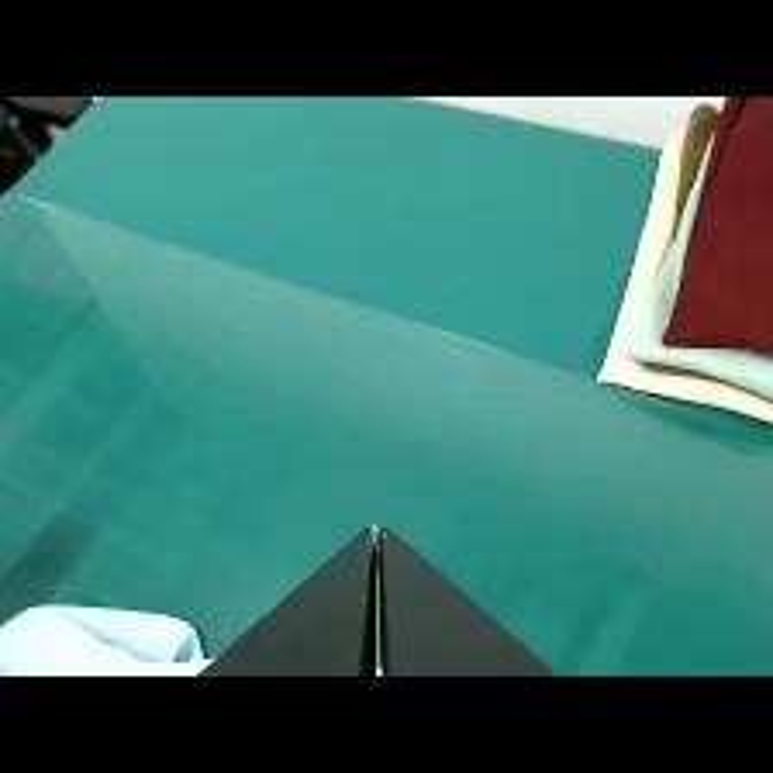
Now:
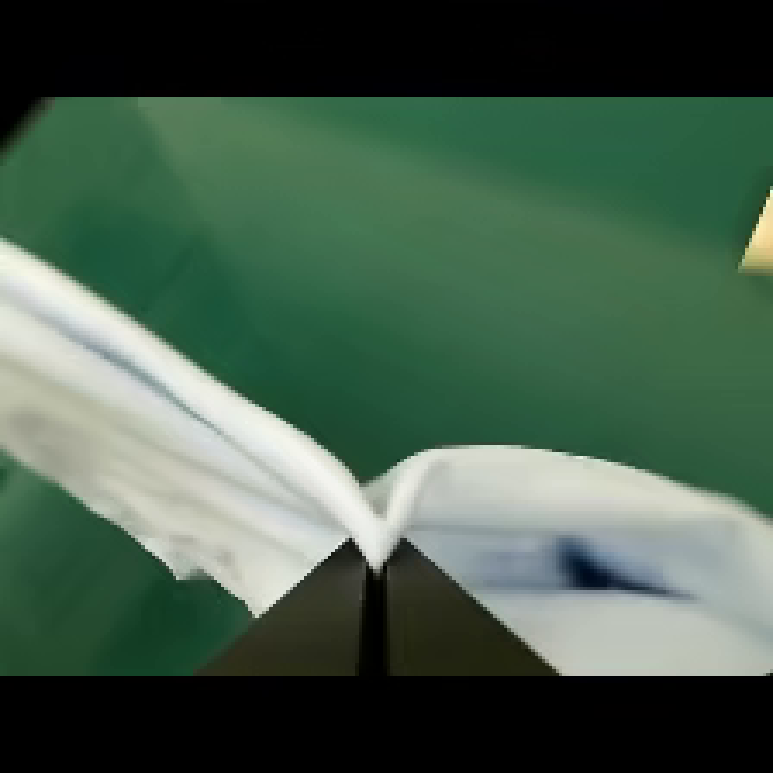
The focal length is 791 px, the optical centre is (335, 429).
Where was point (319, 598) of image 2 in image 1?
on the gripper
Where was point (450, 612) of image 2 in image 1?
on the gripper
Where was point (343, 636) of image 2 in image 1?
on the gripper
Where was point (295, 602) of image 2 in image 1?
on the gripper
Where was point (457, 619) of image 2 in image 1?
on the gripper
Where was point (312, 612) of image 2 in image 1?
on the gripper
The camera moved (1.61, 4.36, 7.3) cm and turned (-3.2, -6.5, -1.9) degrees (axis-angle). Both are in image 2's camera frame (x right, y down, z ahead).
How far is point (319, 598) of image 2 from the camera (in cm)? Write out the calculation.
Same point in image 1: it moves with the camera, so can't triangulate
Depth by eye ≈ 12.9 cm
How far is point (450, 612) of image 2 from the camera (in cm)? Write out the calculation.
Same point in image 1: it moves with the camera, so can't triangulate
Depth by eye ≈ 12.2 cm
